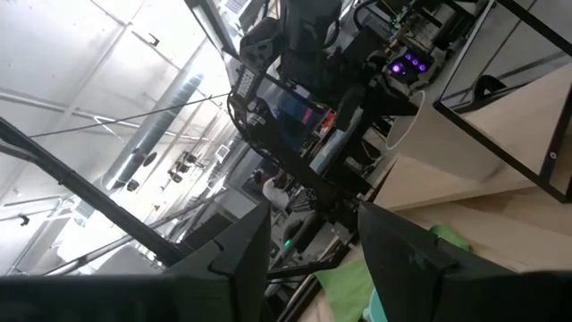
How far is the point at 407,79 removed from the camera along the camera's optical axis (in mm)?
4461

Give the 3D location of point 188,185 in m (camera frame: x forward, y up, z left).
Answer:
(4.761, -0.385, 1.622)

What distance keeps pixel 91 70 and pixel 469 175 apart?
3.522 meters

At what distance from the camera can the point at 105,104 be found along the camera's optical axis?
11.025ft

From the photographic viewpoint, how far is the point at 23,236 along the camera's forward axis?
334.7 cm

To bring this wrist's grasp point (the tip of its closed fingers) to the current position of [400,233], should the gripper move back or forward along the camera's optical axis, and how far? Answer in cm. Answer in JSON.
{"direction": "back", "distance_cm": 3.3}

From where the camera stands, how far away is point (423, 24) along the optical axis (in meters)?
4.339

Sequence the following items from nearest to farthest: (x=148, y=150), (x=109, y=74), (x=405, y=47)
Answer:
(x=109, y=74)
(x=148, y=150)
(x=405, y=47)

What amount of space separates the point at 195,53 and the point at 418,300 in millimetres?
4262

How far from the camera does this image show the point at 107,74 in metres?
3.118

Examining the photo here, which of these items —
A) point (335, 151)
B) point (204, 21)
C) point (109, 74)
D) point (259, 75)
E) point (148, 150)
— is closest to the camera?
point (259, 75)

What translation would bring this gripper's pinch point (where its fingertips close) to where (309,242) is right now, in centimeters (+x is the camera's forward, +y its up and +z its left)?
(106.0, -30.6, -8.1)

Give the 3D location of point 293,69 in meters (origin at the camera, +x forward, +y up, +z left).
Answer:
(0.427, 0.137, -0.010)

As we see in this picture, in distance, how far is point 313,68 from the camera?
41.2 centimetres

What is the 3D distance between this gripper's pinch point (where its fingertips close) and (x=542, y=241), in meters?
0.336

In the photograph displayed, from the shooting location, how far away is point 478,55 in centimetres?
339.4

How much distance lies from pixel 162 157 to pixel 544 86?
16.091 ft

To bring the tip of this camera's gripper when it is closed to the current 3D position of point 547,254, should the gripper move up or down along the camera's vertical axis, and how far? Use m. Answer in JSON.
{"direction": "down", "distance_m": 0.076}

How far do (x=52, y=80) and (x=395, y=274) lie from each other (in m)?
3.449

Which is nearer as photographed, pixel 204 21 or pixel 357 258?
pixel 357 258

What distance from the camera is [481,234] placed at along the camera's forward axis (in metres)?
0.388

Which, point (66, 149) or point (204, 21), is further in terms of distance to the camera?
point (66, 149)

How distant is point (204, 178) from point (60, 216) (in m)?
1.946

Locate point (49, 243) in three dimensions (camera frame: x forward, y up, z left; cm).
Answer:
(362.4, -103.0, 300.0)

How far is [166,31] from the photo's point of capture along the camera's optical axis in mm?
3444

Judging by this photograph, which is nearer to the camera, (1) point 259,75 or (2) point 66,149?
(1) point 259,75

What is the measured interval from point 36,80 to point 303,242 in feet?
9.265
